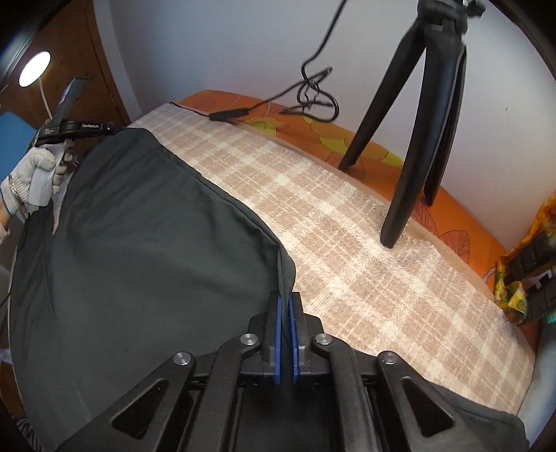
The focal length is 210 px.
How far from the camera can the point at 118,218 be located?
0.564 ft

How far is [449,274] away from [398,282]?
0.057 meters

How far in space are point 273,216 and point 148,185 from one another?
0.147 metres

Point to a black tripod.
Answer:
(423, 122)

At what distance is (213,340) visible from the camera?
123 millimetres

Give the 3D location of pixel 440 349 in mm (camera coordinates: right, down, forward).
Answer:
(119, 82, 109)

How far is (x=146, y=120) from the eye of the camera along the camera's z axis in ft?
1.103

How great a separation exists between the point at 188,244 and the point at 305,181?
117 mm

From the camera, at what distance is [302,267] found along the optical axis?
14.9cm

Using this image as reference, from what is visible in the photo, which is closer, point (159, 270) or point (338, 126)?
point (159, 270)

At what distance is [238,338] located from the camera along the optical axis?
0.255 ft

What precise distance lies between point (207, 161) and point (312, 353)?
21.8cm

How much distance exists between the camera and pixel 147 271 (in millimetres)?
144

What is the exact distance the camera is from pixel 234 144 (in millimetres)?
232

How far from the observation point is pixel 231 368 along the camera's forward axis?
2.38 inches

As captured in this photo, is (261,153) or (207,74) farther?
(207,74)

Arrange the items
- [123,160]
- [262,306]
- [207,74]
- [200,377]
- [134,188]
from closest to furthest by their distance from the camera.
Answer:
[200,377] < [262,306] < [134,188] < [123,160] < [207,74]

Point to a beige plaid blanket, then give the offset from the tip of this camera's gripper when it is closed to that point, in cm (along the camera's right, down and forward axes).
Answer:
[347,226], offset (5.2, -4.7, 3.6)

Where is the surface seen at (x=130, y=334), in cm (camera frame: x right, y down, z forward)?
(-10.9, 7.0, 11.6)
